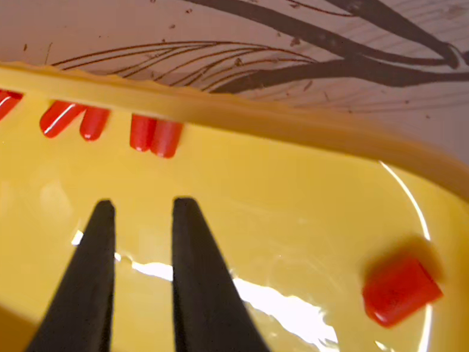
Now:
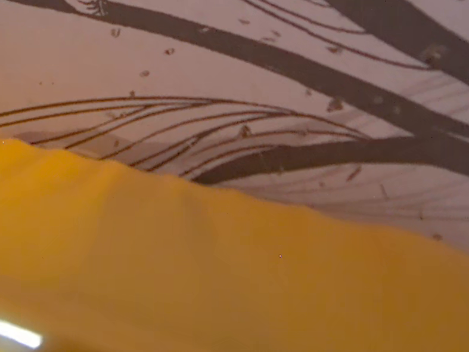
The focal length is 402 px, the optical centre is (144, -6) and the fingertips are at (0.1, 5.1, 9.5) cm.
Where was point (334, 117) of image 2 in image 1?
[294, 49]
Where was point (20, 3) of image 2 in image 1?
out of view
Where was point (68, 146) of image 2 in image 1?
[122, 77]
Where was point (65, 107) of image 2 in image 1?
[117, 52]
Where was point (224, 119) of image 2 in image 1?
[225, 54]
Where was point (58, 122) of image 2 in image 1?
[112, 63]
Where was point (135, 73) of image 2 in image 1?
[166, 26]
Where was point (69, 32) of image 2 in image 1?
[121, 0]
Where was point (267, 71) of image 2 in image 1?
[253, 21]
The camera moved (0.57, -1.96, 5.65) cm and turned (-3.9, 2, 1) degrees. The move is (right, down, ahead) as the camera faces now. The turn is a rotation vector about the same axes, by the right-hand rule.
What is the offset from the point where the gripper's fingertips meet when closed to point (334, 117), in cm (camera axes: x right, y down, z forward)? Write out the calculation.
Same point in image 1: (294, 49)
Lens distortion: small
Corrected for the turn = (294, 49) rotated by (3.9, -2, -1) degrees = (278, 18)
Shift in y = 18 - 117 = -99 px
Pixels from centre = 18 - (-6) = 24 px
Depth = (focal length · move down - pixels from centre · move ahead) / shift = (402 · (-1.96) - 24 · 5.65) / (-99) = (-787.92 - 135.6) / (-99) = -923.52 / (-99) = 9.3 cm
Right of the camera ≈ 4.4 cm
Down from the camera ≈ 2.6 cm
From the fingertips = (right, down, depth) - fingertips = (4.4, 2.6, 9.3) - (0.1, 5.1, 9.5) = (4.3, -2.5, -0.2) cm
Between the fingers? no
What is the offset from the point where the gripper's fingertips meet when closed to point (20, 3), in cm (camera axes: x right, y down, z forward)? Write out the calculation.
Same point in image 1: out of view, so can't triangulate
Depth by eye ≈ 12.3 cm
Right of the camera = (x - centre x) · depth / focal length = (20 - 144) · 12.3 / 402 = -3.8 cm
Down from the camera = (y - centre y) · depth / focal length = (3 - (-6)) · 12.3 / 402 = 0.3 cm
From the fingertips = (right, down, depth) - fingertips = (-3.8, 0.3, 12.3) - (0.1, 5.1, 9.5) = (-3.9, -4.8, 2.8) cm
Between the fingers? no
